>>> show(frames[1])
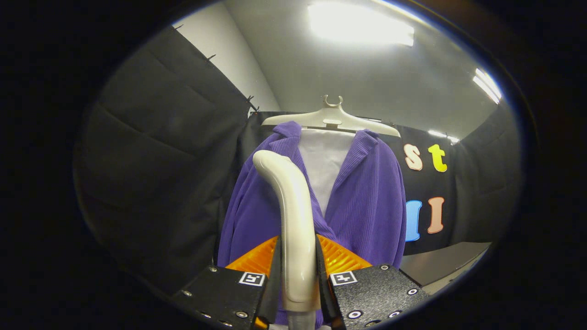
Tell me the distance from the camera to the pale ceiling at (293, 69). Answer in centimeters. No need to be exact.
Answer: Roughly 174 centimeters.
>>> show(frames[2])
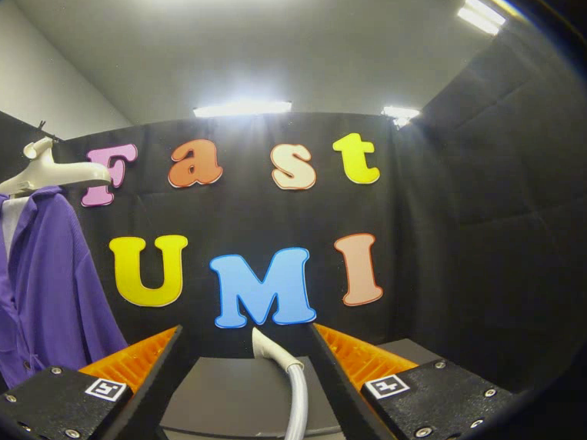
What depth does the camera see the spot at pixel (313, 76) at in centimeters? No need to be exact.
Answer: Roughly 222 centimeters.
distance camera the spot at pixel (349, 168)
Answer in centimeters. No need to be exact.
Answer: Roughly 98 centimeters.
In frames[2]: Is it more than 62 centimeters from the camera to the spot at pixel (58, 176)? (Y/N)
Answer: N.
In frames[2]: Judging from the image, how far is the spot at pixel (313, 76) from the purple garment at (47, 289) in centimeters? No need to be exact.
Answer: Roughly 277 centimeters.
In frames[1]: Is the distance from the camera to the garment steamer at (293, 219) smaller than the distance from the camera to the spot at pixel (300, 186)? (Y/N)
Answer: Y.
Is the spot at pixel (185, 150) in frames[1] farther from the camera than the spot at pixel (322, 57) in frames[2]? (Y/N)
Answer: N.
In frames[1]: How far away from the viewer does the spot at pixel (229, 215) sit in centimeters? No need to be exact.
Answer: Roughly 27 centimeters.
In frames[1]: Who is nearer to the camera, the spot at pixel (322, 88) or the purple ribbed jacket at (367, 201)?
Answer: The purple ribbed jacket at (367, 201).
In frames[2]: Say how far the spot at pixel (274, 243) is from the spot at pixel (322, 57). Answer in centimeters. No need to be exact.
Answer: Roughly 216 centimeters.
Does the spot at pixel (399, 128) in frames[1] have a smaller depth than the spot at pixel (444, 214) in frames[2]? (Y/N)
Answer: N.
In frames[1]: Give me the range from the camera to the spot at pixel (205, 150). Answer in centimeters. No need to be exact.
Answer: Roughly 73 centimeters.
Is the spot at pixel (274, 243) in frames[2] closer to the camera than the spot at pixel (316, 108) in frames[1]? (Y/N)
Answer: Y.
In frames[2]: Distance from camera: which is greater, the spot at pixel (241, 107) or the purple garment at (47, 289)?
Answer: The spot at pixel (241, 107).
